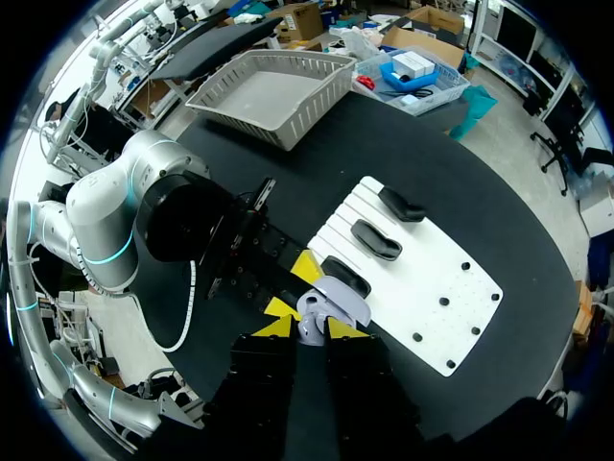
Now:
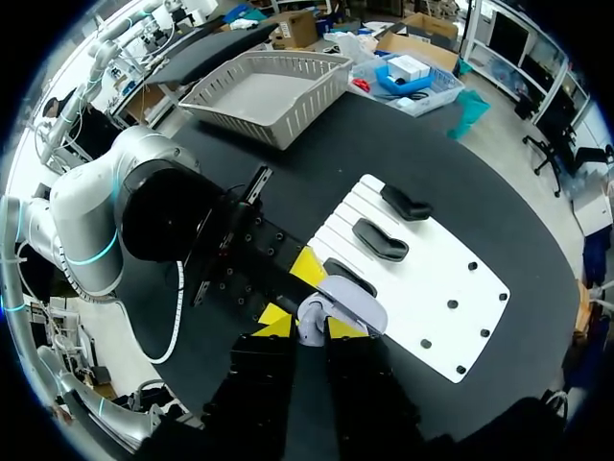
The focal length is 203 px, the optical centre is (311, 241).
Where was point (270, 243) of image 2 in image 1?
[274, 246]
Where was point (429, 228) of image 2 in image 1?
[424, 228]
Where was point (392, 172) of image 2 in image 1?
[393, 172]
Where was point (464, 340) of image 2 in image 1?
[455, 336]
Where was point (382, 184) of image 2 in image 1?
[381, 186]
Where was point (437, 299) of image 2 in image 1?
[430, 296]
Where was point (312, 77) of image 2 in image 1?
[316, 76]
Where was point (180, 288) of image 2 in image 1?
[192, 285]
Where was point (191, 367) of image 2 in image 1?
[202, 354]
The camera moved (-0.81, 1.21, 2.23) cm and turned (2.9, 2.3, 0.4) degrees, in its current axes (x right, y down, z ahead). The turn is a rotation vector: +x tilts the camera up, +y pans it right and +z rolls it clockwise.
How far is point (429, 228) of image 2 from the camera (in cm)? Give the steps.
In image 1: (424, 228)
Lens distortion: too large to triangulate
Depth by eye ≈ 23.5 cm
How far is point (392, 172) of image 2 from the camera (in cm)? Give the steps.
In image 1: (393, 172)
Lens distortion: too large to triangulate
Depth by eye ≈ 27.4 cm
